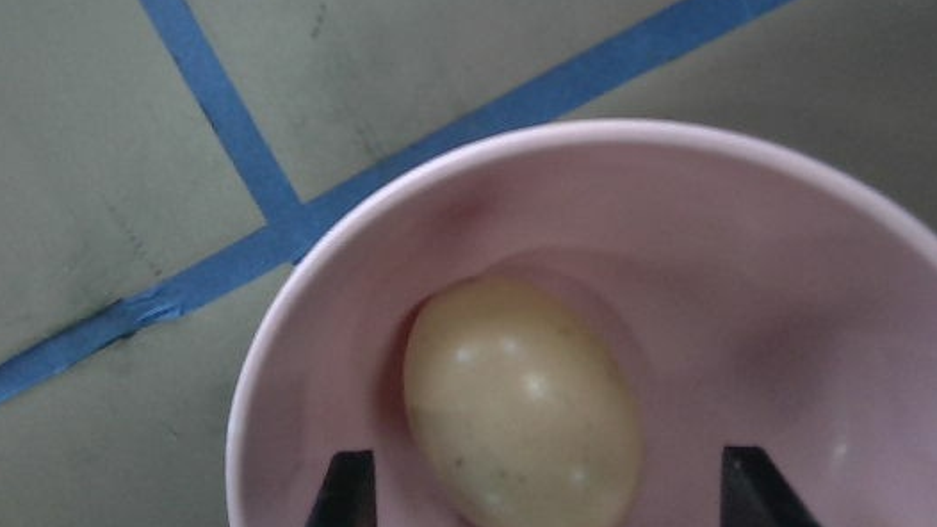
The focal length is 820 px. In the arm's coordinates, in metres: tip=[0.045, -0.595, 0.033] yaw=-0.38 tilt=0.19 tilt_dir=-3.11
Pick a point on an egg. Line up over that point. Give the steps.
Egg: at (521, 408)
Spot straight below the gripper: (544, 489)
Error right in the image ≈ -0.005 m
Error up in the image ≈ 0.017 m
Image right, in the arm's axes = (cos(yaw), sin(yaw)) = (cos(-0.38), sin(-0.38)) = (0.929, -0.371)
Image up, in the arm's axes = (-sin(yaw), cos(yaw)) = (0.371, 0.929)
Move = error right × image right + error up × image up = -0.005 × (0.929, -0.371) + 0.017 × (0.371, 0.929) = (0.002, 0.018) m
Target = tip + move = (0.045, -0.595) + (0.002, 0.018) = (0.047, -0.577) m
Length of the move = √(0.002² + 0.018²) = 0.018 m
Lined up to begin with (within 0.02 m)? 0.018 < 0.02, so yes
